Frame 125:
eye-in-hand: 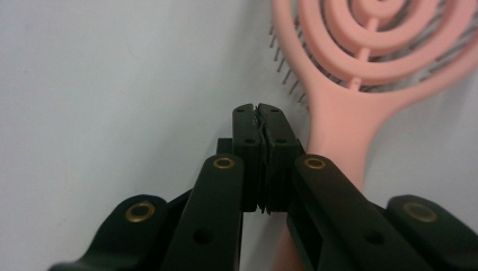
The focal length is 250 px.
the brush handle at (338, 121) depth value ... 9 cm
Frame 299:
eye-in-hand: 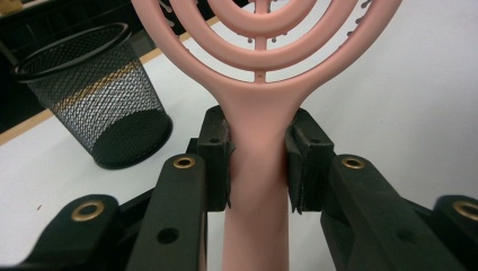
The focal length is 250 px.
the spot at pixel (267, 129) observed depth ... 9 cm
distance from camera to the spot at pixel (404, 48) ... 27 cm
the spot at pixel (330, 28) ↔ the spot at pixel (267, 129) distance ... 4 cm
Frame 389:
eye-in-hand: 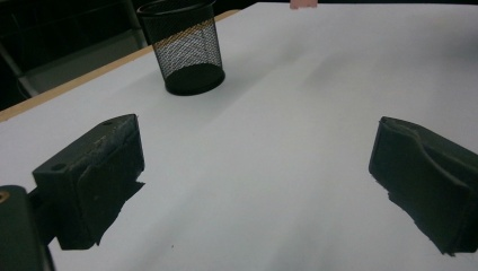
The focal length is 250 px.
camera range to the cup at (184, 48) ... 28 cm
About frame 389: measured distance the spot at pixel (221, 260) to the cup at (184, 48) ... 23 cm
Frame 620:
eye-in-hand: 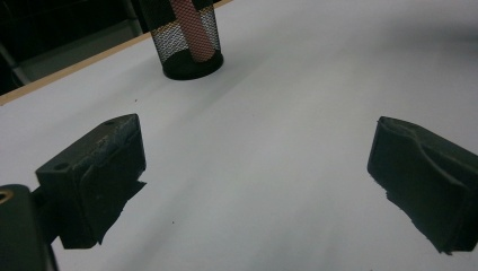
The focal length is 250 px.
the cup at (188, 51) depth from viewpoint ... 30 cm
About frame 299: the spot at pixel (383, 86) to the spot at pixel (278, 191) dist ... 19 cm
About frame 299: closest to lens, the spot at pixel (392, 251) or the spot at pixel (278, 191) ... The spot at pixel (392, 251)
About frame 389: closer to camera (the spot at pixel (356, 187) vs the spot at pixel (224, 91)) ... The spot at pixel (356, 187)
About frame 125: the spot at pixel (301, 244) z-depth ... 7 cm
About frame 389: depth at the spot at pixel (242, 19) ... 56 cm
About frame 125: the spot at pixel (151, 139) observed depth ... 12 cm
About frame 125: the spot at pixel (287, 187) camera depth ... 8 cm
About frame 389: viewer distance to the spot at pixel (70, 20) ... 144 cm
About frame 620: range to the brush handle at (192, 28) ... 28 cm
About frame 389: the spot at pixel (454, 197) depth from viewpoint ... 6 cm
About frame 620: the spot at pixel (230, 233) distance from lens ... 15 cm
